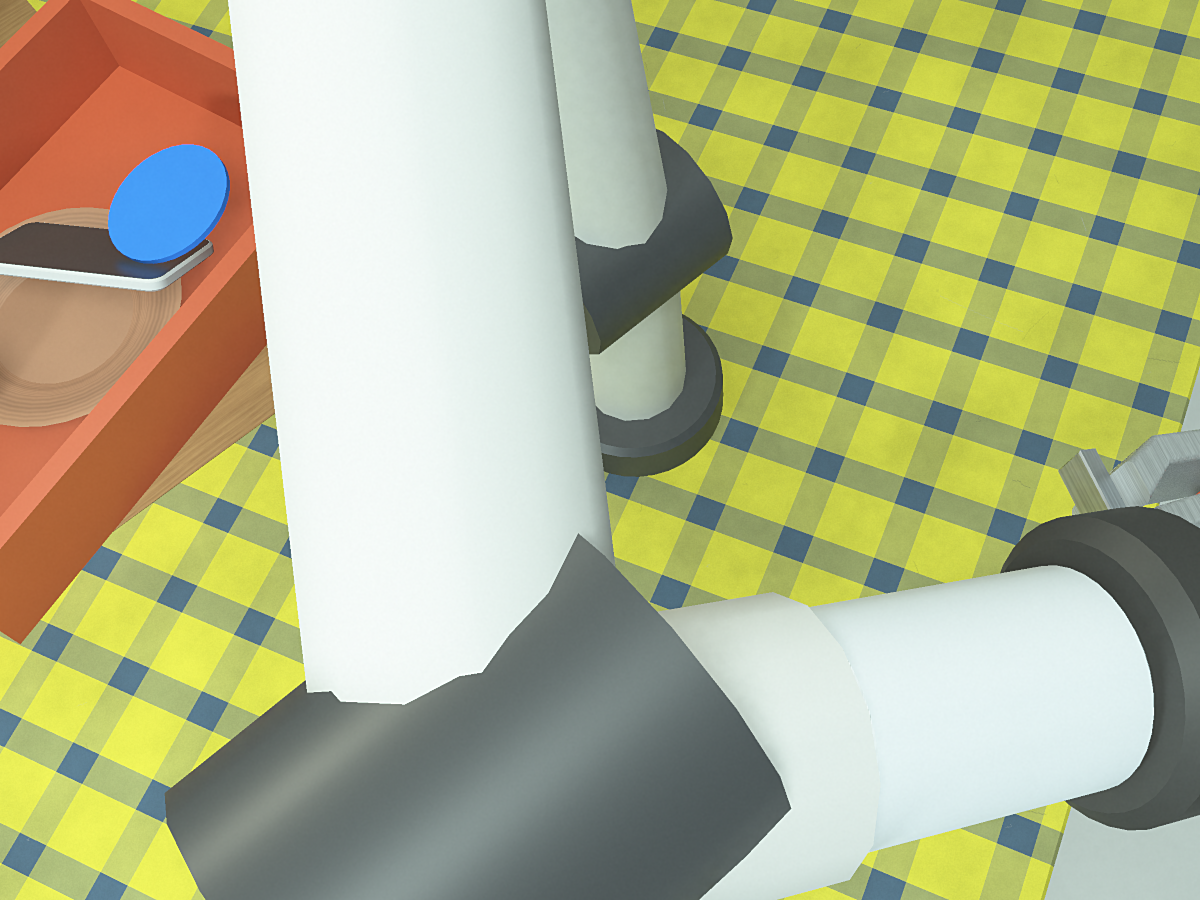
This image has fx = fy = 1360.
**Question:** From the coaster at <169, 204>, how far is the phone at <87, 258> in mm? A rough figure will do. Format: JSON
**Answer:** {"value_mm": 62}

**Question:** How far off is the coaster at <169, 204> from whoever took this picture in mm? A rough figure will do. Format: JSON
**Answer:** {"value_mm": 857}

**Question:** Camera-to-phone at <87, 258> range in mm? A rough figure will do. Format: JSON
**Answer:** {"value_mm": 858}

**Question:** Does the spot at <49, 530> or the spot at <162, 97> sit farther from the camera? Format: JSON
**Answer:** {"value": "spot at <162, 97>"}

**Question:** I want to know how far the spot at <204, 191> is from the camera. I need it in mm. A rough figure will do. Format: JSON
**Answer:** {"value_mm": 852}

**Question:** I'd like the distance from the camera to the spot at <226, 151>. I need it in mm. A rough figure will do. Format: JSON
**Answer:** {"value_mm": 952}

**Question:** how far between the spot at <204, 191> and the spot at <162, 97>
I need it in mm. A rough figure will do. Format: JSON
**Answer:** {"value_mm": 172}

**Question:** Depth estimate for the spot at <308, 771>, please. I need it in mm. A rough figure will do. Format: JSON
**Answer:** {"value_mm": 230}

